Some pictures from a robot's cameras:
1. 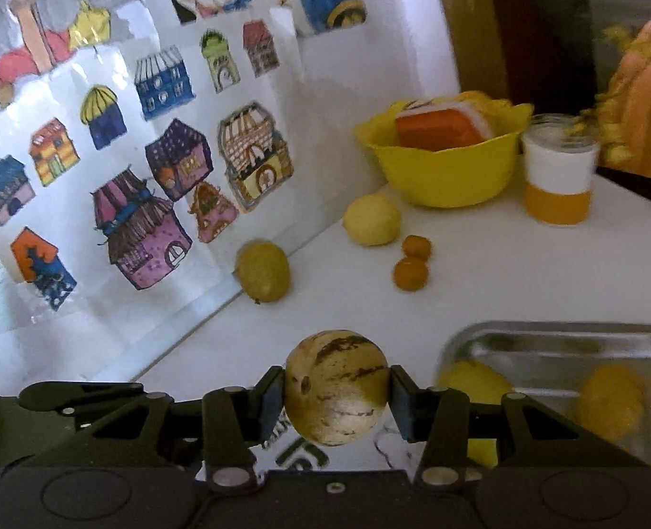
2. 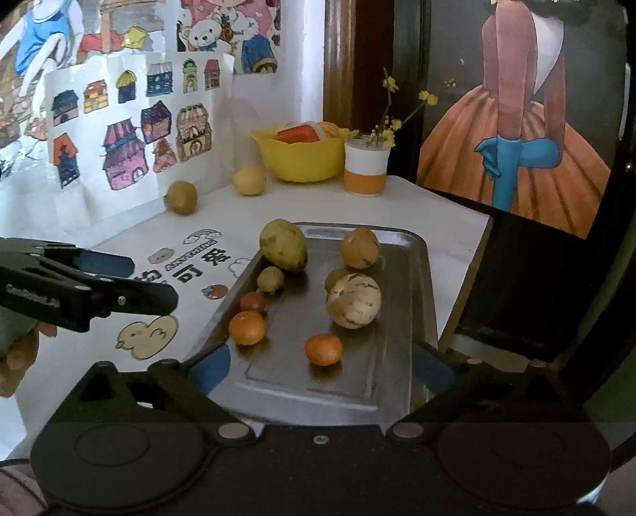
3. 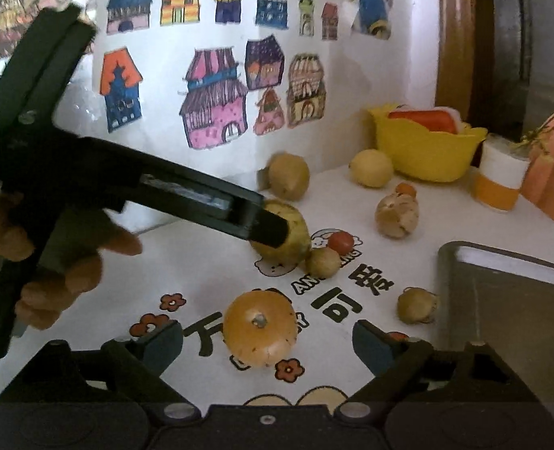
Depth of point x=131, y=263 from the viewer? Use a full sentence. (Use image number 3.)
The distance from the camera to point x=131, y=263 is 10.4 inches.
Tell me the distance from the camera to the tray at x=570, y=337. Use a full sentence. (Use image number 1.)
The camera is separated from the tray at x=570, y=337 by 8.4 inches.
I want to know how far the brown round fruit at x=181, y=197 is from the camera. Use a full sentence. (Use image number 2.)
Seen from the camera, the brown round fruit at x=181, y=197 lies at a depth of 17.7 inches.
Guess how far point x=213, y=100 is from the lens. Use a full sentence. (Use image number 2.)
Along the camera's viewing axis, point x=213, y=100 is 18.3 inches out.
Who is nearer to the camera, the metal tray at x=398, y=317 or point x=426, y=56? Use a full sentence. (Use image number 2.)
Weighing the metal tray at x=398, y=317 against point x=426, y=56 for camera distance, the nearer is the metal tray at x=398, y=317.
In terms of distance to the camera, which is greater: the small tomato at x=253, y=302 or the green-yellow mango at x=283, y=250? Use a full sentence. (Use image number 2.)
Between the green-yellow mango at x=283, y=250 and the small tomato at x=253, y=302, the one that lies farther from the camera is the green-yellow mango.
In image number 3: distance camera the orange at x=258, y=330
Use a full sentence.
The estimated depth of the orange at x=258, y=330 from the camera is 6.4 inches.
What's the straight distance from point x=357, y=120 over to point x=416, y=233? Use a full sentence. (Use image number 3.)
The estimated distance from point x=416, y=233 to point x=357, y=120 is 9.9 inches.
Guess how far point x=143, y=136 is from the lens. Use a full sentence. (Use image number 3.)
The distance between the lens and point x=143, y=136 is 10.7 inches.
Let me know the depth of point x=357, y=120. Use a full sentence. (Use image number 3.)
From where the picture was taken, point x=357, y=120 is about 19.1 inches away.
